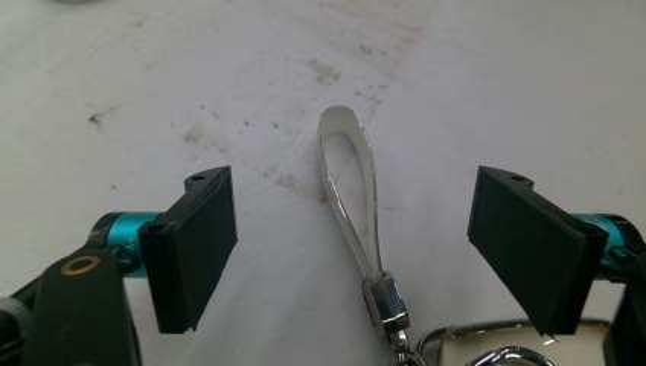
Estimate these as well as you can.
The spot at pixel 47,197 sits 140 millimeters from the camera.
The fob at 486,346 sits 99 millimeters from the camera.
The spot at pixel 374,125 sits 162 millimeters from the camera.
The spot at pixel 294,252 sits 128 millimeters from the camera.
